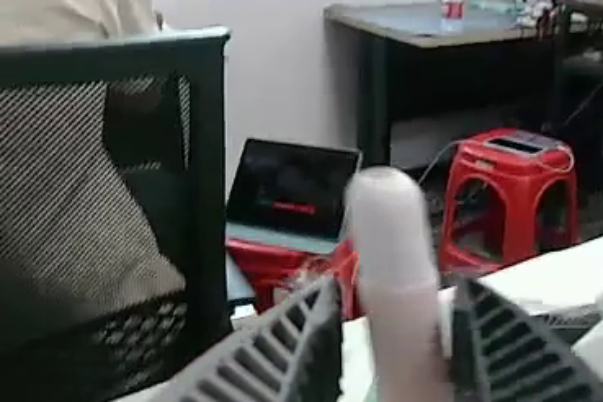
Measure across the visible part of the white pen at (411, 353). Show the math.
Actual size: about 1.3 cm
Edges: (373, 360), (442, 349)
Size in the image = sqrt((442 - 373)^2 + (360 - 349)^2) = 70 px
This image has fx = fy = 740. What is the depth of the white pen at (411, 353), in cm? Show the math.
Depth = focal length * actual size / size in the image = 740 * 1.3 / 70 = 13.7 cm
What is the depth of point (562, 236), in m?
2.165
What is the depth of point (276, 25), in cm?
245.2
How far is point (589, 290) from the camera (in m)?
0.662
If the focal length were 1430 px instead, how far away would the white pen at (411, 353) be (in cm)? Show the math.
Depth = focal length * actual size / size in the image = 1430 * 1.3 / 70 = 26.6 cm
